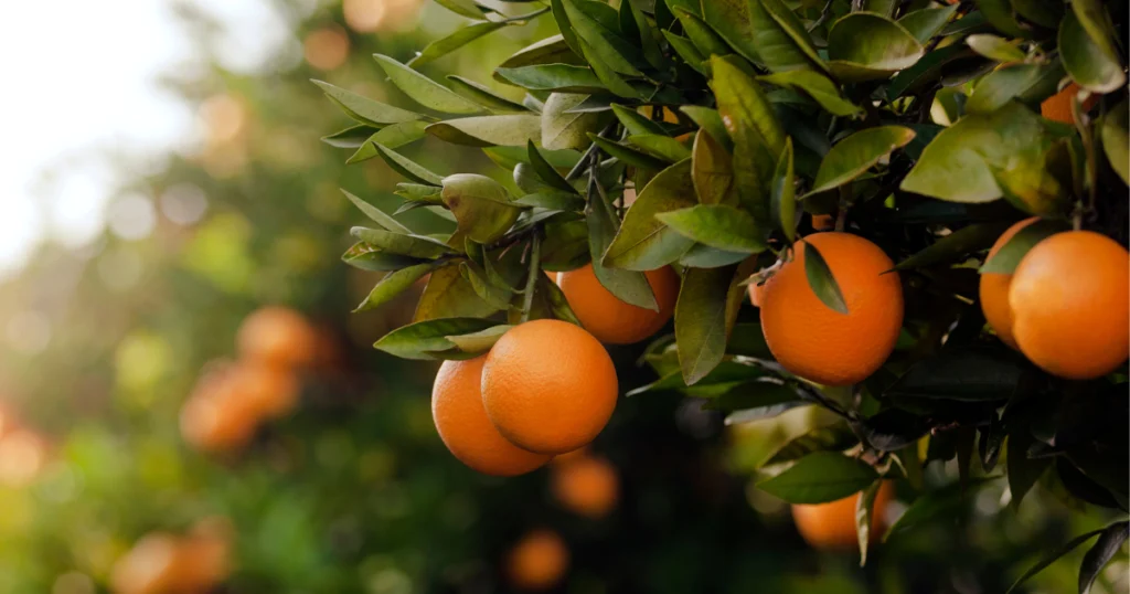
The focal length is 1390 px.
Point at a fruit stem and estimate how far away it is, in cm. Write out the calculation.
Location: (531, 275)
Endpoints: (524, 321), (537, 233)
Size in pixels = sqrt((537 - 524)^2 + (321 - 233)^2) = 89 px
Real size: about 4.7 cm
Depth = focal length * real size / size in pixels = 1390 * 4.7 / 89 = 73.4 cm
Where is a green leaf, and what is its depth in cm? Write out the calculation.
Location: (749, 136)
Endpoints: (724, 59), (767, 229)
Size in pixels = sqrt((767 - 724)^2 + (229 - 59)^2) = 175 px
Real size: about 8.0 cm
Depth = focal length * real size / size in pixels = 1390 * 8.0 / 175 = 63.5 cm
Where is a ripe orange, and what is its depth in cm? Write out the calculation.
Location: (827, 327)
Endpoints: (797, 374), (875, 244)
Size in pixels = sqrt((875 - 797)^2 + (374 - 244)^2) = 152 px
Real size: about 7.4 cm
Depth = focal length * real size / size in pixels = 1390 * 7.4 / 152 = 67.7 cm
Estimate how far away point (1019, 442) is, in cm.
71.0
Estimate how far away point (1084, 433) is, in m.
0.67
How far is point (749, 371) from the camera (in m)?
0.86
